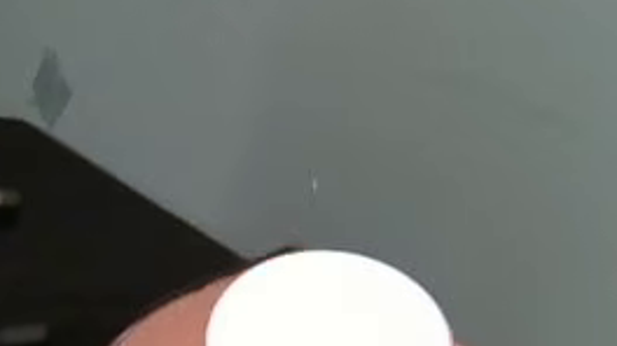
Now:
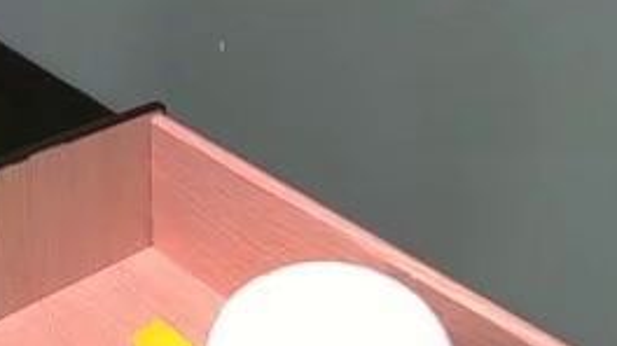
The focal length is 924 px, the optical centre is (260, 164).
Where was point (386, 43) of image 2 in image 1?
[460, 189]
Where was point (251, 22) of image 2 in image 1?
[342, 166]
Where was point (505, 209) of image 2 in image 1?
[562, 328]
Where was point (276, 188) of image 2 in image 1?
hidden
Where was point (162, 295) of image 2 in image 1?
out of view
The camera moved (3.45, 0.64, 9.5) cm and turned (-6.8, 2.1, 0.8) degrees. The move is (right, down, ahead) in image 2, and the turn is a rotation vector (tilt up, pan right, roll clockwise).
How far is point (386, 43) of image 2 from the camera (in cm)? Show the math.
Same point in image 1: (460, 189)
Lens distortion: small
Without the rotation = (460, 189) rotated by (6.8, -2.1, -0.8) degrees = (425, 77)
Disparity in x = 425 - 386 = 39 px
Pixels from centre = 425 - 260 = 165 px
Depth = (focal length * move right - pixels from centre * move ahead) / disparity = (924 * 3.45 - 165 * 9.5) / 39 = (3187.8 - 1567.5) / 39 = 1620.3 / 39 = 41.5 cm
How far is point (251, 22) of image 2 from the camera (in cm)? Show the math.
Same point in image 1: (342, 166)
Lens distortion: small
Without the rotation = (342, 166) rotated by (6.8, -2.1, -0.8) degrees = (308, 55)
Disparity in x = 308 - 251 = 57 px
Pixels from centre = 308 - 260 = 48 px
Depth = (focal length * move right - pixels from centre * move ahead) / disparity = (924 * 3.45 - 48 * 9.5) / 57 = (3187.8 - 456) / 57 = 2731.8 / 57 = 47.9 cm
